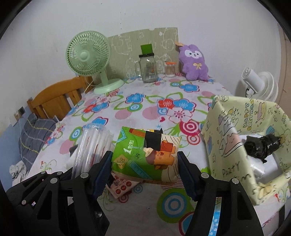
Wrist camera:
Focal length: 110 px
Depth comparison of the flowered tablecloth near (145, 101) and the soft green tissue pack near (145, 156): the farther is the flowered tablecloth.
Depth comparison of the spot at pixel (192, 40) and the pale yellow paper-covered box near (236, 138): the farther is the spot at pixel (192, 40).
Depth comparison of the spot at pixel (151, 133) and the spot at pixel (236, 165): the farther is the spot at pixel (151, 133).
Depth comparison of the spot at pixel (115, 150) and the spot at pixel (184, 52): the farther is the spot at pixel (184, 52).
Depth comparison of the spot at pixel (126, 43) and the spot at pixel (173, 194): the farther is the spot at pixel (126, 43).
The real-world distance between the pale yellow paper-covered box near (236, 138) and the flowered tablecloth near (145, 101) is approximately 31 cm.
